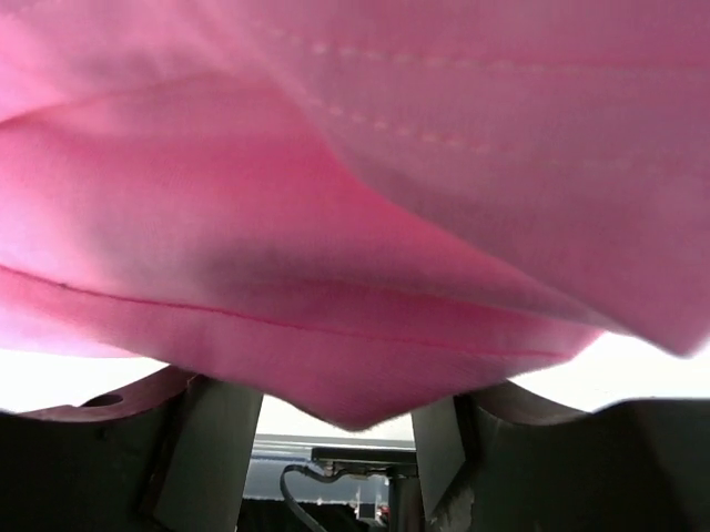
Based on this photo, what's the distance between the surface at (184, 210) and the surface at (388, 252)?
Options: 6 centimetres | 4 centimetres

4 centimetres

distance camera the surface at (452, 409)
Options: 8 centimetres | 16 centimetres | 34 centimetres | 71 centimetres

8 centimetres

Estimate the distance from the camera to the surface at (388, 371).
Options: 15 centimetres | 8 centimetres

8 centimetres

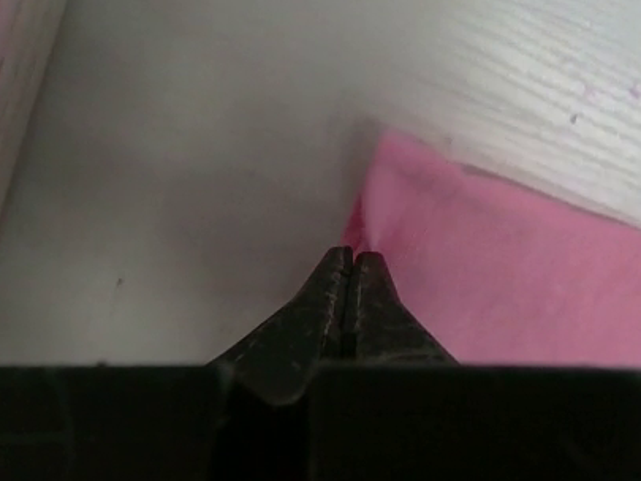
Based on this photo, what's the distance between the surface at (402, 121) and the surface at (119, 141)?
Options: 7 centimetres | 4 centimetres

7 centimetres

distance camera the surface at (119, 141)
Options: 28 centimetres | 9 centimetres | 16 centimetres

16 centimetres

Estimate the distance from the camera to the surface at (111, 296).
Options: 28 centimetres | 73 centimetres | 45 centimetres | 17 centimetres

17 centimetres

